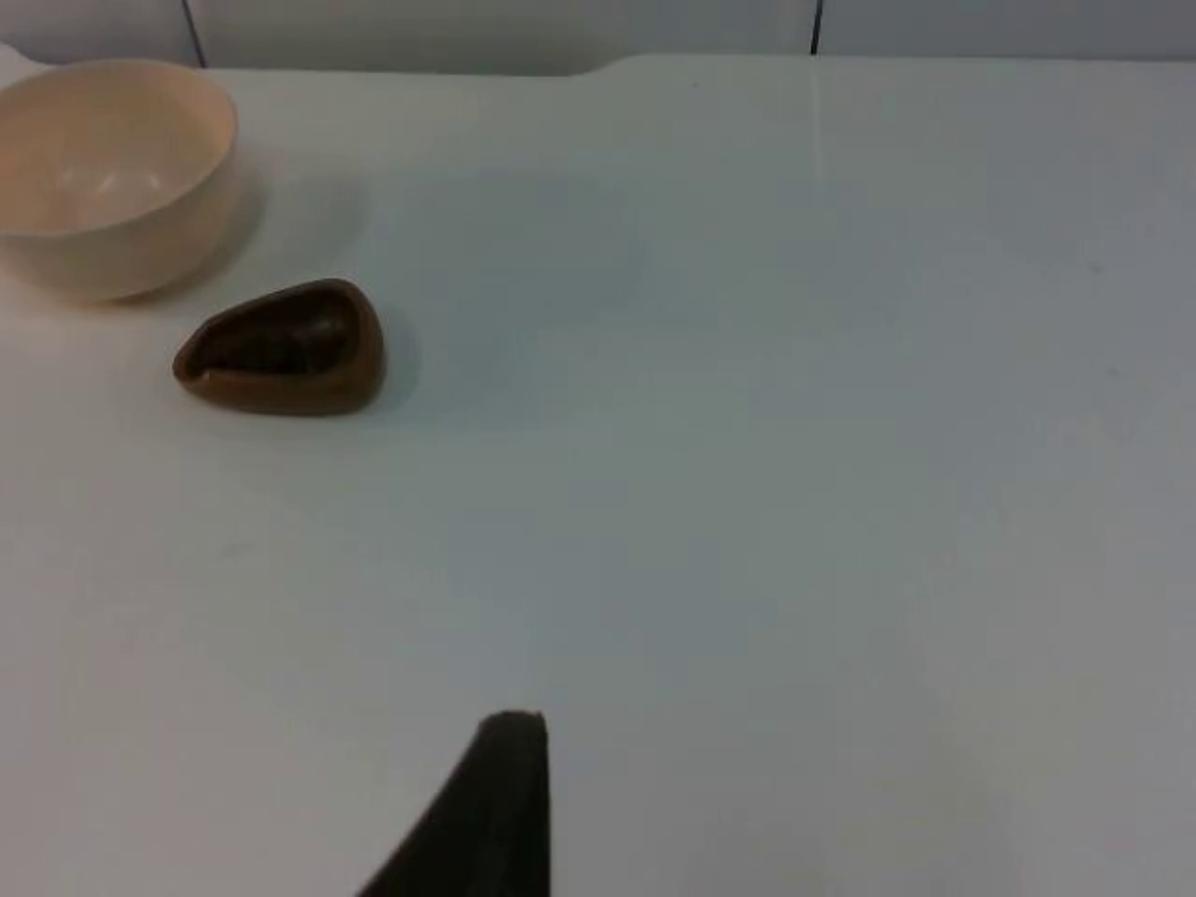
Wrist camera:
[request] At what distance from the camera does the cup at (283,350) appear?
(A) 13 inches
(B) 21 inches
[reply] B
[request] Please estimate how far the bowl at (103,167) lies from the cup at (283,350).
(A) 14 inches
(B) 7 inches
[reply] B
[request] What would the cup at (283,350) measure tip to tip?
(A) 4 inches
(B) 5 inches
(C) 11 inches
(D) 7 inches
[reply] A
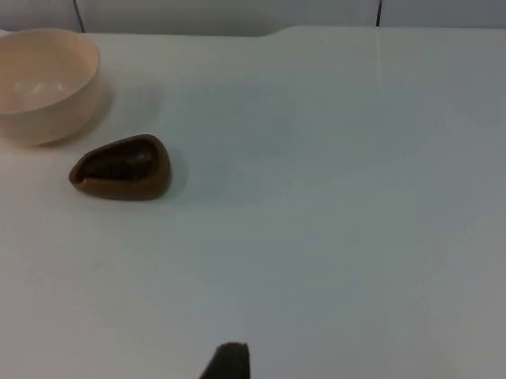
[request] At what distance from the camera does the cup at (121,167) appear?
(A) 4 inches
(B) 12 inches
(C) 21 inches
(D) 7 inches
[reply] C
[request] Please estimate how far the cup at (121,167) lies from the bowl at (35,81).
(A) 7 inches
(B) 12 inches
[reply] A
